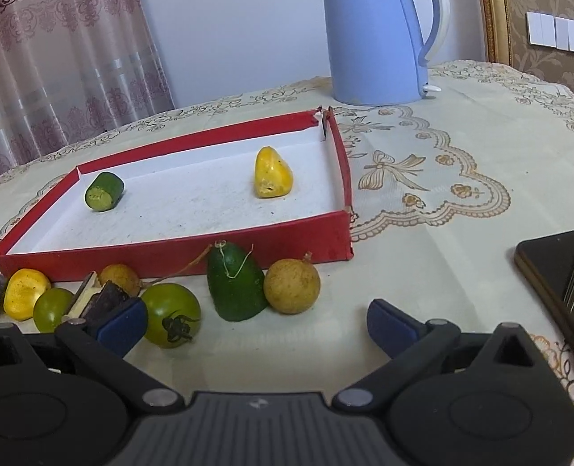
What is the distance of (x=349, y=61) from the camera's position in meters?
0.419

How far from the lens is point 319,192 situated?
10.27 inches

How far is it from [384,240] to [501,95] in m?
0.408

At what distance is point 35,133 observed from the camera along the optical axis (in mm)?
858

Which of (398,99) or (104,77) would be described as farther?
(104,77)

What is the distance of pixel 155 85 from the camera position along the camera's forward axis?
125.4 cm

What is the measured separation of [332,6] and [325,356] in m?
0.449

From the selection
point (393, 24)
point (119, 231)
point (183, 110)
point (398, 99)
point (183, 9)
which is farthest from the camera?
point (183, 9)

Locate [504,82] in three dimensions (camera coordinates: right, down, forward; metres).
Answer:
(0.410, -0.269, 0.471)

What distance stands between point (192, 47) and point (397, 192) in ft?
4.039

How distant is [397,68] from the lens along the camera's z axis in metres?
0.400

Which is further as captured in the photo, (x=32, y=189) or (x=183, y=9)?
(x=183, y=9)

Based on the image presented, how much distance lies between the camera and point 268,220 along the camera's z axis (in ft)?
0.798

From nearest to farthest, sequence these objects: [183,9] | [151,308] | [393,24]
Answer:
[151,308] < [393,24] < [183,9]

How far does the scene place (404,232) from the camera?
0.207 meters

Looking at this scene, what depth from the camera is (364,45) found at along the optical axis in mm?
393

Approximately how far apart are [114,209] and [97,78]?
1061 millimetres

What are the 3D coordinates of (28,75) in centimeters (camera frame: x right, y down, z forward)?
(-82.6, -51.0, 74.0)

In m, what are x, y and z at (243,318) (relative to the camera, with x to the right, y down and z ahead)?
(-0.023, 0.045, 0.171)

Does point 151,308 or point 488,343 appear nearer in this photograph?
point 488,343

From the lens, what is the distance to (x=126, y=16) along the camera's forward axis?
1039mm

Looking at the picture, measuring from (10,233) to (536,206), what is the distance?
46.5 cm

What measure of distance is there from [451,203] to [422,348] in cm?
17.8
